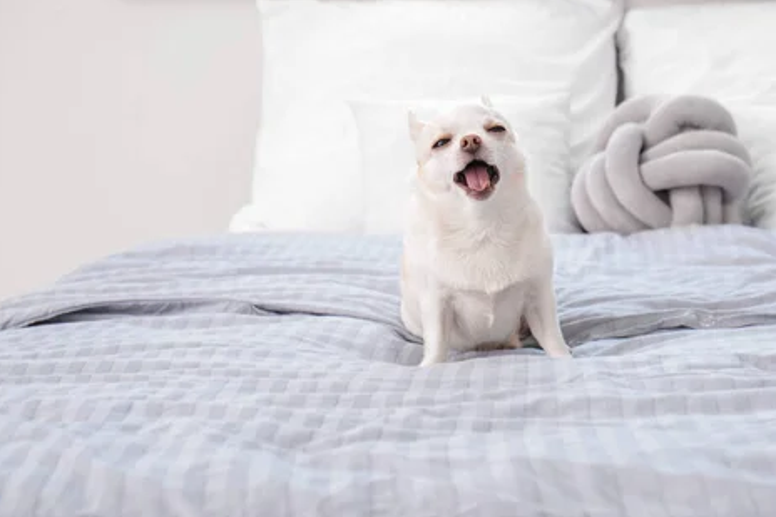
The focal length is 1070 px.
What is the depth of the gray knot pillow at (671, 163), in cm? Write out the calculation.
Endpoints: (573, 177), (750, 177)
Actual span ~ 31.5 cm
Span in the image = 750 - 573 = 177 px
Depth = focal length * actual span / span in the image = 1070 * 31.5 / 177 = 190.4 cm
